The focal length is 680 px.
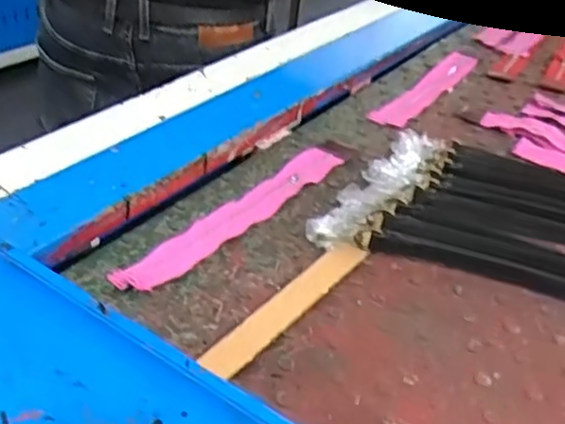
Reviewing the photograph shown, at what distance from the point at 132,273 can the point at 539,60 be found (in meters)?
0.710

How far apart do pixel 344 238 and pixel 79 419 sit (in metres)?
0.252

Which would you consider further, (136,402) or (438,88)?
(438,88)

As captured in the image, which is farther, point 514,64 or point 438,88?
point 514,64

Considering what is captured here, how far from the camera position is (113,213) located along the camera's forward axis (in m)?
0.524

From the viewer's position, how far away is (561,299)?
20.45 inches

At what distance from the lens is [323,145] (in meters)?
0.670

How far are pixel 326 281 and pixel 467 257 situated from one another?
0.123m

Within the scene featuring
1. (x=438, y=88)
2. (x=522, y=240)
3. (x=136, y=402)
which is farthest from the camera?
(x=438, y=88)

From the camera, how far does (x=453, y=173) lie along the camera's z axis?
62.7 centimetres

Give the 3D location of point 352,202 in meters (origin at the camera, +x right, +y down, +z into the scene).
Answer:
(0.058, -0.008, 0.566)

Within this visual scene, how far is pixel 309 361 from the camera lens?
1.418 feet

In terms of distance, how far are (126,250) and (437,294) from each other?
0.232 meters

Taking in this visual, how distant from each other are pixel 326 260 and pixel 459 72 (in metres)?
0.476

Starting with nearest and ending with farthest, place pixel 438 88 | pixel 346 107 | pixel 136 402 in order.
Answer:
pixel 136 402
pixel 346 107
pixel 438 88

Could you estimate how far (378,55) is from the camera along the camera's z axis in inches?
34.29

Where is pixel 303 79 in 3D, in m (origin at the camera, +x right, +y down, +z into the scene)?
(0.023, -0.150, 0.772)

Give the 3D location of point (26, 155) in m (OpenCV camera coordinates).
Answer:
(-0.222, -0.049, 0.579)

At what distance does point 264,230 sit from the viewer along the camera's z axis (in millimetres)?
546

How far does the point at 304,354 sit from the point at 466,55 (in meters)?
0.623

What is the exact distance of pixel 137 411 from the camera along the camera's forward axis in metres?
0.359

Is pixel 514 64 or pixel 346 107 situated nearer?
pixel 346 107

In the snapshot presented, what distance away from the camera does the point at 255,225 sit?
54.8 centimetres
